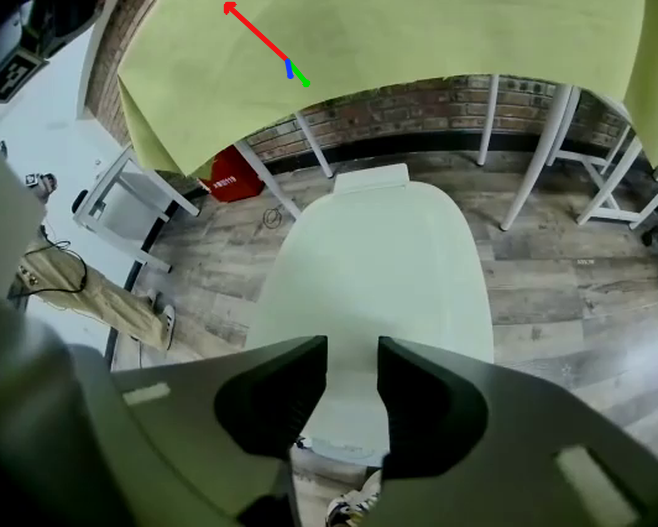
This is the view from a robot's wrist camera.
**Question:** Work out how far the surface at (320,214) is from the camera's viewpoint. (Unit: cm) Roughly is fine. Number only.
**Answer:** 22

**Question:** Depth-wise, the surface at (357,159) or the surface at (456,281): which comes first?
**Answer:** surface at (456,281)

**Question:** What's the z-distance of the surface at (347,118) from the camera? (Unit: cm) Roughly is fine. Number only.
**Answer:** 70

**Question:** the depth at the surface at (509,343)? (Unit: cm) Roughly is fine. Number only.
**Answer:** 34

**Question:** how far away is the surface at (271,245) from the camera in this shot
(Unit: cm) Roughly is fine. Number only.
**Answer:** 84

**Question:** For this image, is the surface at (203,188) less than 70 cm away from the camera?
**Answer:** No.

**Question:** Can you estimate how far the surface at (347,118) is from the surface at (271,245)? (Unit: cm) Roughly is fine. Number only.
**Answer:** 68

